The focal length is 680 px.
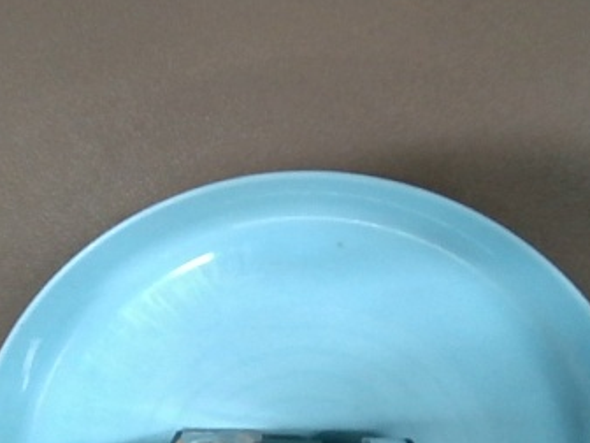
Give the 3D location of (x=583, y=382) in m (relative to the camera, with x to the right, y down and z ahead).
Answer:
(0.077, 0.043, 0.177)

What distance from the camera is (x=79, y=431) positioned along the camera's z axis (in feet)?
0.61

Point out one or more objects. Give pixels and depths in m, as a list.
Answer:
- pale blue plate [122,329]: 0.185 m

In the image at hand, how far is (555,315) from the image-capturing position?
17.6cm

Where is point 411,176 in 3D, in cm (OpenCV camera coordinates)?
(3.2, -1.2, 18.9)

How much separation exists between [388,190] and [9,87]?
10.8 centimetres

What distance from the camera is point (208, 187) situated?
0.18m

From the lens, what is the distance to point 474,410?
183 millimetres

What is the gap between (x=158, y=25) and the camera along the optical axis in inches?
7.48

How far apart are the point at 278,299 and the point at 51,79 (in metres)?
0.09

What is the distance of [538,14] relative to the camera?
0.19 m

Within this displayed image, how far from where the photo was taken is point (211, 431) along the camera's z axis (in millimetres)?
185

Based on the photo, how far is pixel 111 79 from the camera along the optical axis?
0.19m

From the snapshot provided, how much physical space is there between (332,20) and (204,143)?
0.05m

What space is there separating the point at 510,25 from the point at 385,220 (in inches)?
2.44
